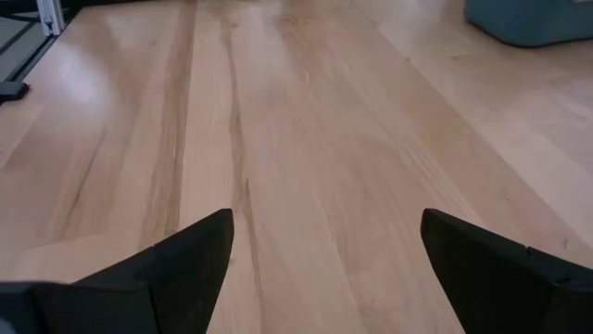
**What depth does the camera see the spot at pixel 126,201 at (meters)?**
0.204

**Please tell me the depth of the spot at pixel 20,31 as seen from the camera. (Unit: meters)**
0.425

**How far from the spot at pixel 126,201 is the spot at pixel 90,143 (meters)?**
0.083

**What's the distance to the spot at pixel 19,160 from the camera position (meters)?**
0.237

